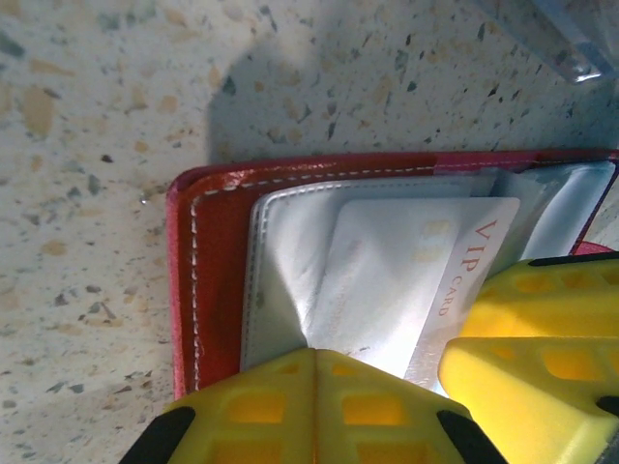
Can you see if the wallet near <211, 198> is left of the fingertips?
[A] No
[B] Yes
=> [B] Yes
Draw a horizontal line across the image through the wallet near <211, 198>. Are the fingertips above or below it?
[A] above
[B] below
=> [B] below
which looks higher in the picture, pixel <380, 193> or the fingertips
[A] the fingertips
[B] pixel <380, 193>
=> [B] pixel <380, 193>
